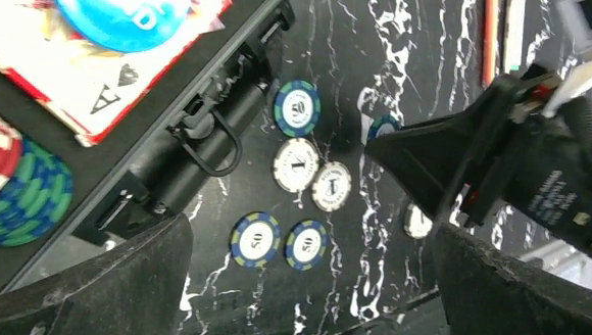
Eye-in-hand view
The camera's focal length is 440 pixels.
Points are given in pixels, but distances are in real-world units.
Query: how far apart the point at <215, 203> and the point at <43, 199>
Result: 127 mm or so.
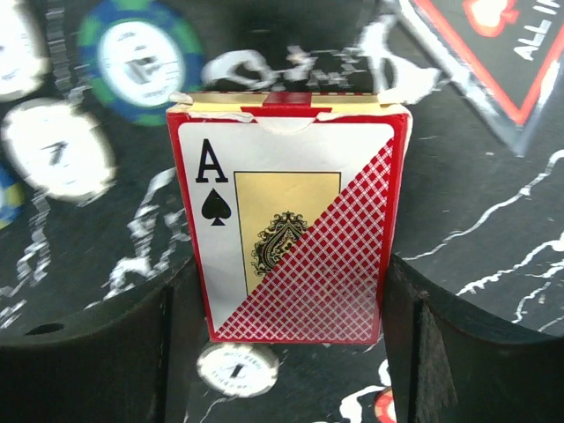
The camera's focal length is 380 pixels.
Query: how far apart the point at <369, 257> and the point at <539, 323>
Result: 88 mm or so.
